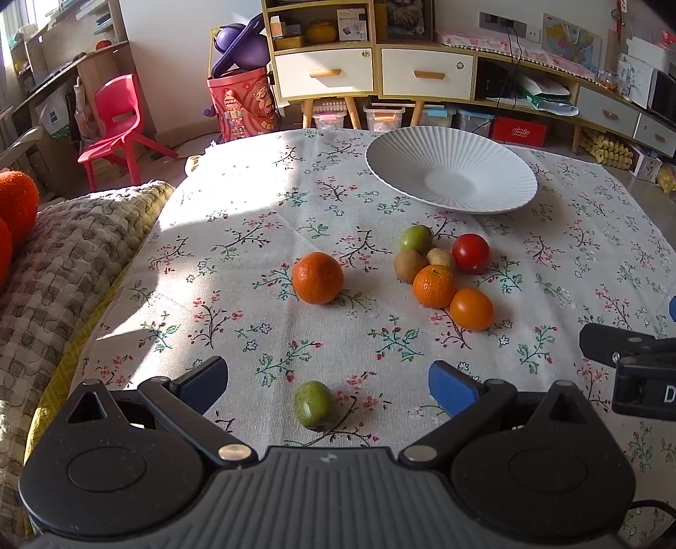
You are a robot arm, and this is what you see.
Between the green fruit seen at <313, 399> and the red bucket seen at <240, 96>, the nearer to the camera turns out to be the green fruit.
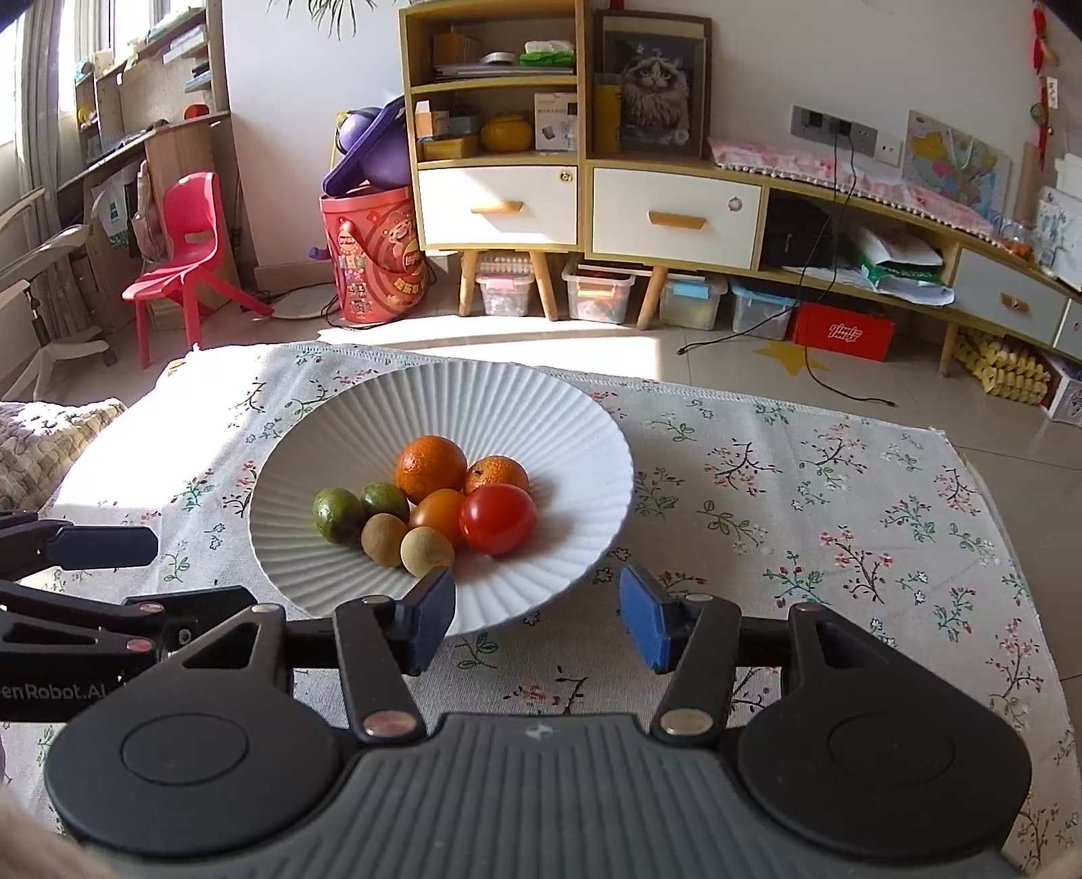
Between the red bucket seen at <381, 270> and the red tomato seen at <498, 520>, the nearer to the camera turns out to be the red tomato.
